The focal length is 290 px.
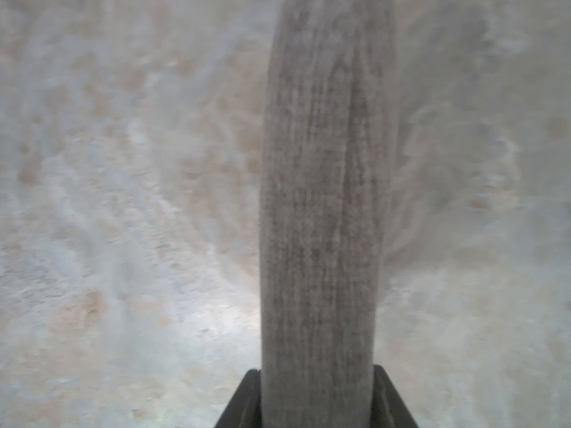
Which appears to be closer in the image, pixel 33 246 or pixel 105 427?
pixel 33 246

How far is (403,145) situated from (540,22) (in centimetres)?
5.7

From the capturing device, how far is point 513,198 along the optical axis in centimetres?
10.2

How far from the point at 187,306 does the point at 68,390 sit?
9.3 cm

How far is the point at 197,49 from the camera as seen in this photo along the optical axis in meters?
0.110

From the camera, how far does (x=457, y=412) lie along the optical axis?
0.132 meters

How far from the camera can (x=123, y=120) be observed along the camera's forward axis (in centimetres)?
12.4

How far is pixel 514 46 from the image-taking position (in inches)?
3.53

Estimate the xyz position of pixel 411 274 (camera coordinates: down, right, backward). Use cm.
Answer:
(2.4, 5.4, -11.8)

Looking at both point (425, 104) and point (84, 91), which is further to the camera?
point (84, 91)

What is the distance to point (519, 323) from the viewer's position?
11.5 centimetres

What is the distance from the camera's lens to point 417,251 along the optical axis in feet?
0.375

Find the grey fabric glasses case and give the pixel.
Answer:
(327, 167)

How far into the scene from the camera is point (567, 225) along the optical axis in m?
0.101

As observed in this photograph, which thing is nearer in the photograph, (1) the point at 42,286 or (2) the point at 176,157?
(2) the point at 176,157

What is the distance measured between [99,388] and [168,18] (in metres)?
0.175

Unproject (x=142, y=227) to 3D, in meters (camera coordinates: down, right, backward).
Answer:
(0.006, -0.062, -0.135)
